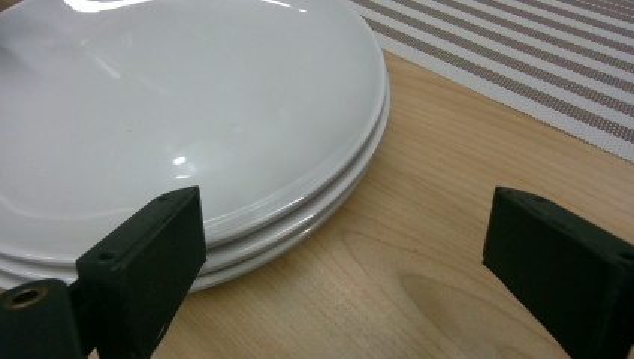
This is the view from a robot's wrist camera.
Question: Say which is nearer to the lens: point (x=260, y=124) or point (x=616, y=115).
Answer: Should be point (x=260, y=124).

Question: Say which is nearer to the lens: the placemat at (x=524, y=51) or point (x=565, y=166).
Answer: Should be point (x=565, y=166).

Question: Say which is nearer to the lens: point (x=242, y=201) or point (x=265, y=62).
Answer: Should be point (x=242, y=201).

